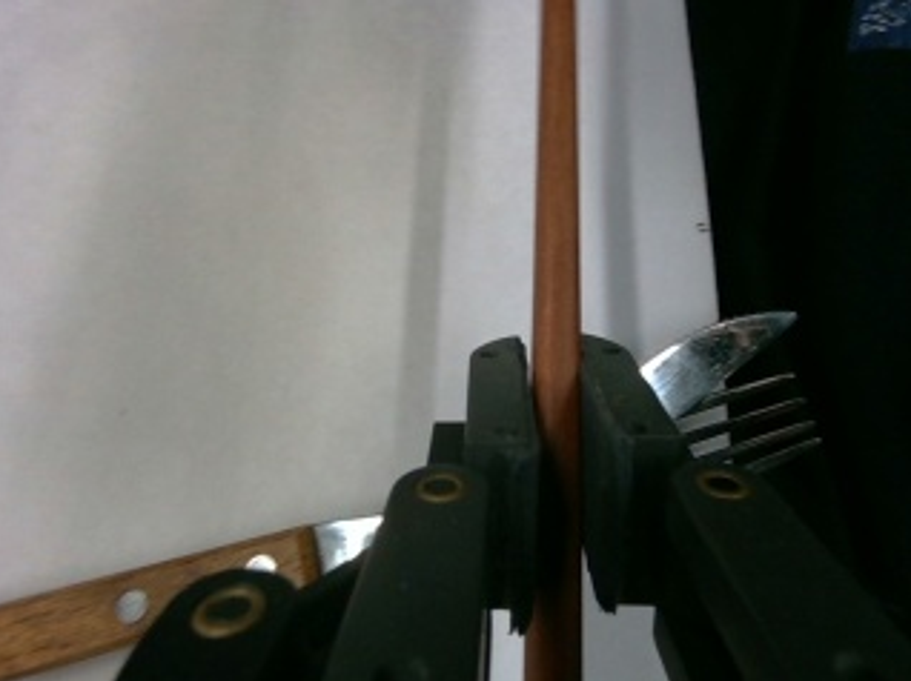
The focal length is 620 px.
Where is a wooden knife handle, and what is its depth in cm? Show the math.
Position in the image: (70, 625)
Edge pixels: (93, 581), (111, 647)
Apparent span = sqrt((111 - 93)**2 + (647 - 581)**2) = 68 px
True span ~ 1.4 cm
Depth = focal length * true span / apparent span = 620 * 1.4 / 68 = 12.8 cm
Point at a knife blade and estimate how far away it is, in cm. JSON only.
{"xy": [717, 356], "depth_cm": 13.4}
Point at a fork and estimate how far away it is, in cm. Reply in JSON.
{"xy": [752, 422], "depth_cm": 12.9}
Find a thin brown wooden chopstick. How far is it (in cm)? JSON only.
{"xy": [554, 216], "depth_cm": 10.5}
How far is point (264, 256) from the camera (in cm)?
16.0
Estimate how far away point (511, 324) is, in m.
0.15
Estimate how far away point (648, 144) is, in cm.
16.6
